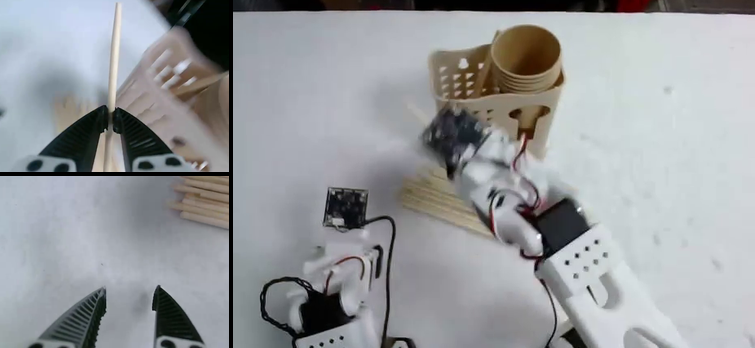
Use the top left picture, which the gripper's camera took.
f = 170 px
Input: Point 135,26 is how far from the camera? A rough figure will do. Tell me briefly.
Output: Point 135,26 sits 41 cm from the camera.
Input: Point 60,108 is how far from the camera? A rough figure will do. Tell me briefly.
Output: Point 60,108 sits 28 cm from the camera.
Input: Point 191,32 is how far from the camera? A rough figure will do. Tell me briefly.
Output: Point 191,32 sits 60 cm from the camera.
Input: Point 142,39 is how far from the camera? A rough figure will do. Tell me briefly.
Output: Point 142,39 sits 40 cm from the camera.
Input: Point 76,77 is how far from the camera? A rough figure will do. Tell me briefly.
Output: Point 76,77 sits 31 cm from the camera.
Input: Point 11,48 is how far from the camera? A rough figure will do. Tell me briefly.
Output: Point 11,48 sits 29 cm from the camera.
